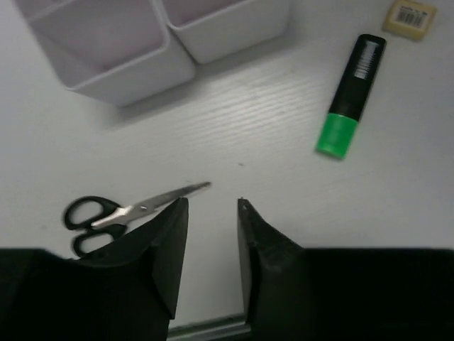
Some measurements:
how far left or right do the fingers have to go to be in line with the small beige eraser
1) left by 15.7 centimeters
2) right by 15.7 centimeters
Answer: 2
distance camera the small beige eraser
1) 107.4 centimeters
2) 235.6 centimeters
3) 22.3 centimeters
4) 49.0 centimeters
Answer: 3
